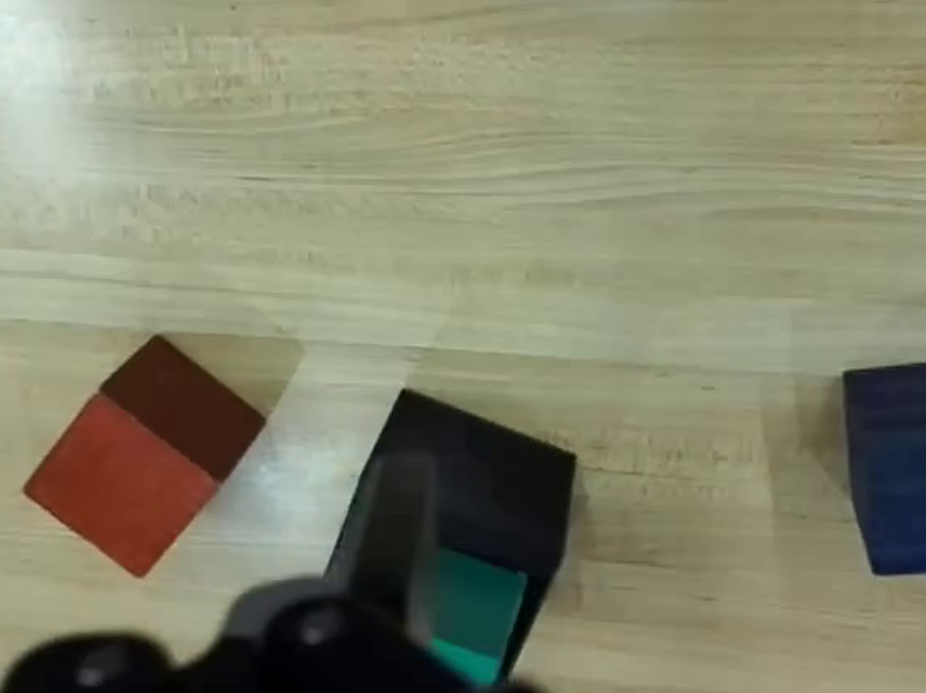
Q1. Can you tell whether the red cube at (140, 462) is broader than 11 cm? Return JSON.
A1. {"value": false}

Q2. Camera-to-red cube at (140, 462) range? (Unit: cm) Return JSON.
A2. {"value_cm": 38.7}

